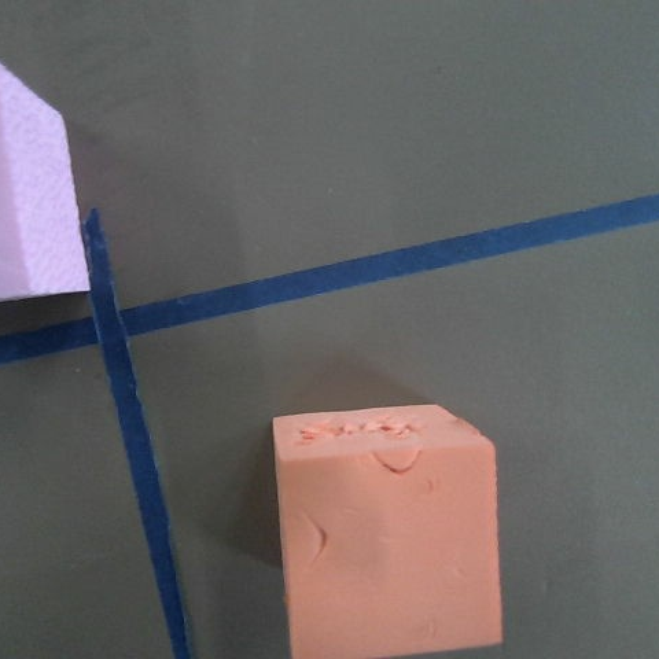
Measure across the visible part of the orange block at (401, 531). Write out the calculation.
Real size ≈ 6.1 cm
Edges: (280, 540), (498, 524)
Size in pixels = √((498 − 280)² + (540 − 524)²) = 219 px
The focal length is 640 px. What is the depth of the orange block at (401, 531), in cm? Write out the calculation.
Depth = focal length × real size ÷ size in pixels = 640 × 6.1 ÷ 219 = 17.8 cm
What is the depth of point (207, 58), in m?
0.221
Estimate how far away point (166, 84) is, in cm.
22.0
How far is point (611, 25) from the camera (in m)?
0.231
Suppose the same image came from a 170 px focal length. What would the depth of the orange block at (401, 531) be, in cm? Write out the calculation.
Depth = focal length × real size ÷ size in pixels = 170 × 6.1 ÷ 219 = 4.7 cm
